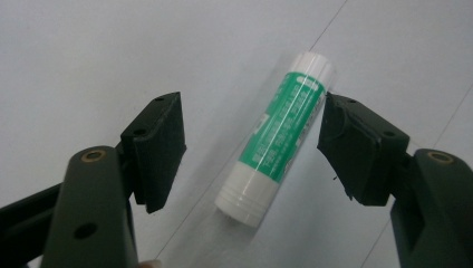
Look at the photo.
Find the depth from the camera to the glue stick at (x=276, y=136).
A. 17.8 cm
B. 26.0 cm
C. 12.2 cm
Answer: C
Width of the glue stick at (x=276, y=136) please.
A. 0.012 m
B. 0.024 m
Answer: B
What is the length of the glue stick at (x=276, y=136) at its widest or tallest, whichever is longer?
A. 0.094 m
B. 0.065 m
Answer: A
